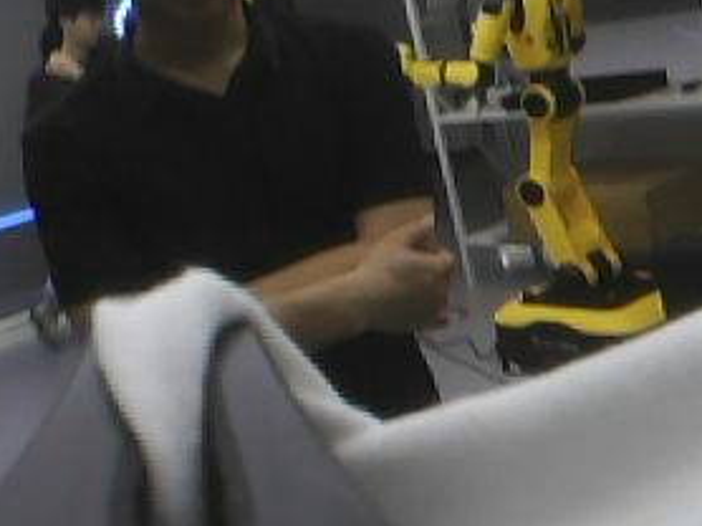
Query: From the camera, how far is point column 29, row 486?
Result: 0.087 m
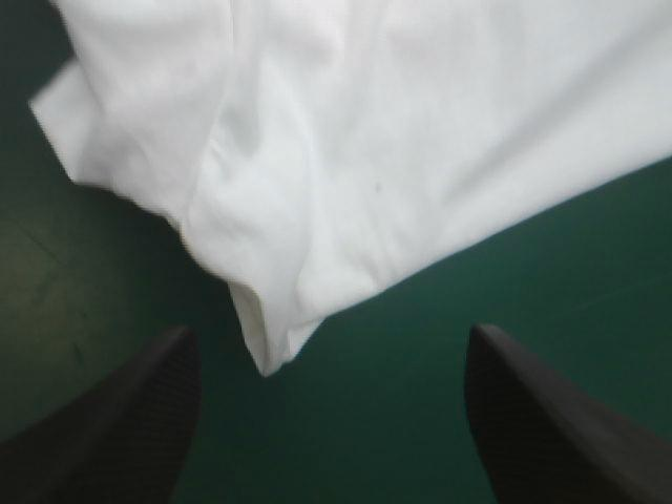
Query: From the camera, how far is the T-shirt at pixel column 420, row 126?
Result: 0.202 m
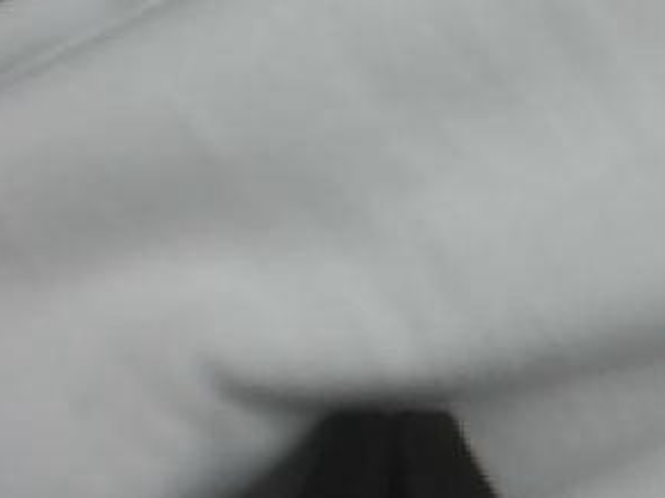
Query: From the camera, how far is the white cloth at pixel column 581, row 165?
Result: 0.112 m
